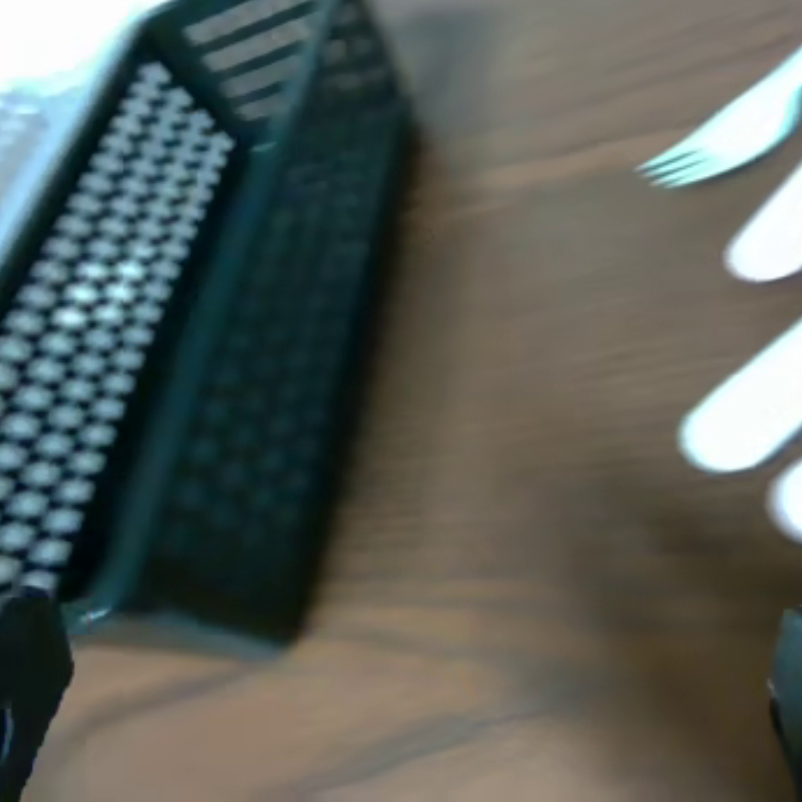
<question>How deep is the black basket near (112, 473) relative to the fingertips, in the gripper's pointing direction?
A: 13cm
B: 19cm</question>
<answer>B</answer>
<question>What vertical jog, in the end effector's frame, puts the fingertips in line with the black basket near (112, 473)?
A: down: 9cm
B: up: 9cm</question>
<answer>A</answer>
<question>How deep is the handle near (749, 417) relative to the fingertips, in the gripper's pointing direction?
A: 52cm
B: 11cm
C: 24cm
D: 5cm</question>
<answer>B</answer>
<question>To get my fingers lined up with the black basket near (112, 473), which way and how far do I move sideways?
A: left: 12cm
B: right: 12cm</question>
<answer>A</answer>
